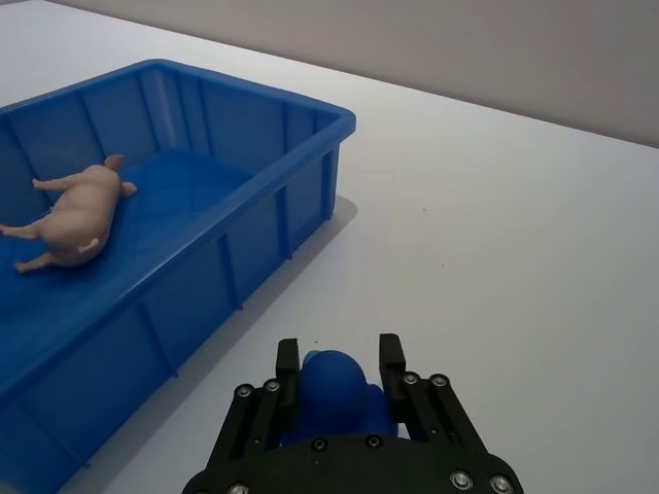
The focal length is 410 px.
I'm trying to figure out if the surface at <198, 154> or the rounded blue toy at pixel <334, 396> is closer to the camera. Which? the rounded blue toy at pixel <334, 396>
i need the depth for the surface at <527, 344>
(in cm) about 21.7 cm
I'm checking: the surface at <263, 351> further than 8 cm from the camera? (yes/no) yes
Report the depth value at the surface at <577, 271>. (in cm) about 26.2 cm
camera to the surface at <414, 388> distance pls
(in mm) about 144 mm
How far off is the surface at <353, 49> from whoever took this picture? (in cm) about 48.5 cm
